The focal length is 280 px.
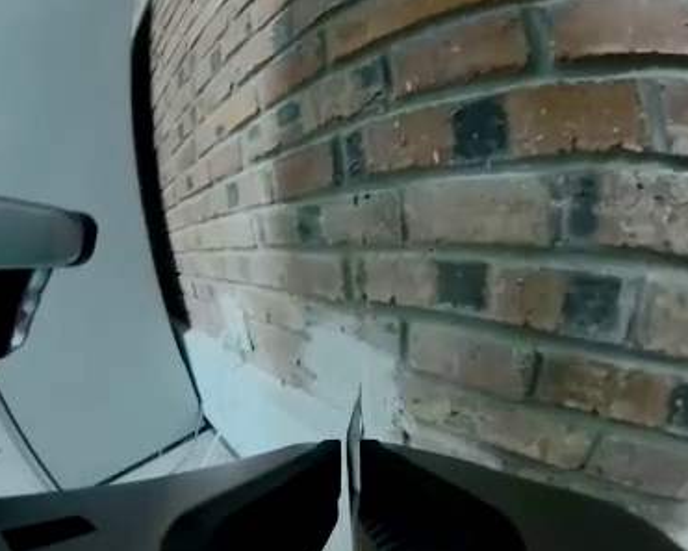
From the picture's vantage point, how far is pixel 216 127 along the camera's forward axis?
1.366 ft

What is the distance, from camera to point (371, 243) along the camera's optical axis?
0.864ft

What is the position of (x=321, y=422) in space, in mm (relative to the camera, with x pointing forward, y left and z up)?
(393, 35, -224)

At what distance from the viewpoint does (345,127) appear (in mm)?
251

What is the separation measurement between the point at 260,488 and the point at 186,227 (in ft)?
2.21

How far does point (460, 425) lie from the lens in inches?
9.24

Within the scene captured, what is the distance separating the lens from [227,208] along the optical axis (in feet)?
1.46

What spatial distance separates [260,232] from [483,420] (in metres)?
0.36

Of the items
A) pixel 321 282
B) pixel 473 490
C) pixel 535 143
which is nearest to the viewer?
pixel 473 490

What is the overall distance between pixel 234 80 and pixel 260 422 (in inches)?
24.14

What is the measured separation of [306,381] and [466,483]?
0.37 meters

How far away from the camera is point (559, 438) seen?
0.559 ft

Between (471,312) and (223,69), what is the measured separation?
1.582ft

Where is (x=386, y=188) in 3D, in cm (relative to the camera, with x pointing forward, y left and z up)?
(23.8, -3.7, 7.6)

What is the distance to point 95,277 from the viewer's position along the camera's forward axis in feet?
1.85

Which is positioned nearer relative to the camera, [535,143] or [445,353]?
[535,143]

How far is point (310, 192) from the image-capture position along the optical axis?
0.30 metres

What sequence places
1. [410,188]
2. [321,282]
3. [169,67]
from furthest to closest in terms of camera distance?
1. [169,67]
2. [321,282]
3. [410,188]

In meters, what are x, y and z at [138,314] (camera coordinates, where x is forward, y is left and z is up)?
(0.650, 0.553, -0.094)

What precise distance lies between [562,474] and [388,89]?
36.0 centimetres

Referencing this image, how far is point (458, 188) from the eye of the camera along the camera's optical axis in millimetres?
196

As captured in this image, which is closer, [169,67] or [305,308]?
[305,308]

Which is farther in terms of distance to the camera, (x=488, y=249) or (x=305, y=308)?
(x=305, y=308)
